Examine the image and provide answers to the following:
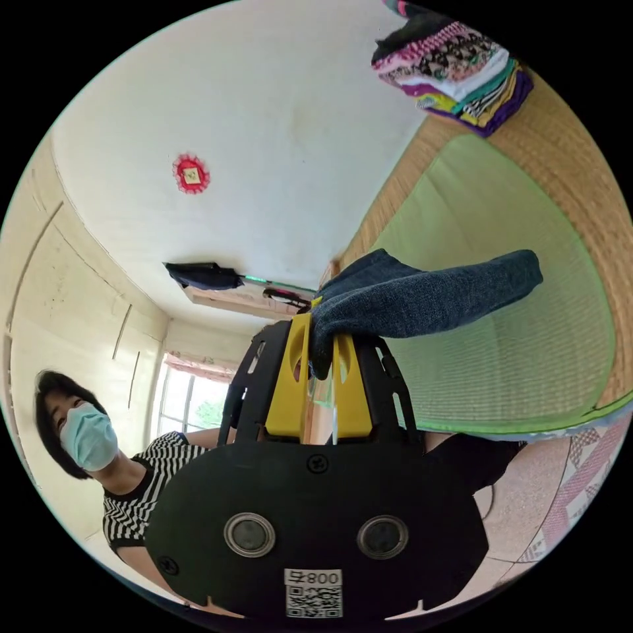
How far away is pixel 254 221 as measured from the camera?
1431 mm

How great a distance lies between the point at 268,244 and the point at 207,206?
2.265 ft

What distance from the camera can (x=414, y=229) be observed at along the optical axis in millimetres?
731

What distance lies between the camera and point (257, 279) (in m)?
2.276

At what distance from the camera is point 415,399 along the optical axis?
53.4cm

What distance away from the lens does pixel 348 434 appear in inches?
2.38

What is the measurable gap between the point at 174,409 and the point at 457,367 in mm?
5934

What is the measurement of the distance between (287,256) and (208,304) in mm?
2379

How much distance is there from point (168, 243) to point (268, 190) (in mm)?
1505

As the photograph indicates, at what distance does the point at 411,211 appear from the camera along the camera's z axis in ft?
2.459

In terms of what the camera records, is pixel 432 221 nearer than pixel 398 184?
Yes

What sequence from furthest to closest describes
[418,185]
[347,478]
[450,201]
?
[418,185]
[450,201]
[347,478]

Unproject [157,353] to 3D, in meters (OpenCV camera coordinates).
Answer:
(-4.322, 0.807, 3.807)

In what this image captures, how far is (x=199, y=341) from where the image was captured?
4246 mm

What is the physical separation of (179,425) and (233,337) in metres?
2.996

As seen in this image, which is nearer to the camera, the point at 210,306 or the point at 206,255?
the point at 206,255

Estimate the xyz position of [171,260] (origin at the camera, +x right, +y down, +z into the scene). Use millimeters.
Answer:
(-1975, -843, 1935)

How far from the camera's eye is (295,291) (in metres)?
2.425

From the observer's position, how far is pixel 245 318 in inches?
146.03

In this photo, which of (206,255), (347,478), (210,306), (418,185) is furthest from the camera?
(210,306)

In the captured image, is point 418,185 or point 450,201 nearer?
point 450,201

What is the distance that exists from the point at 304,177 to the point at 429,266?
3.402 ft

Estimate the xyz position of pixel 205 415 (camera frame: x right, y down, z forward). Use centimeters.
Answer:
(-299.5, 242.5, 398.5)
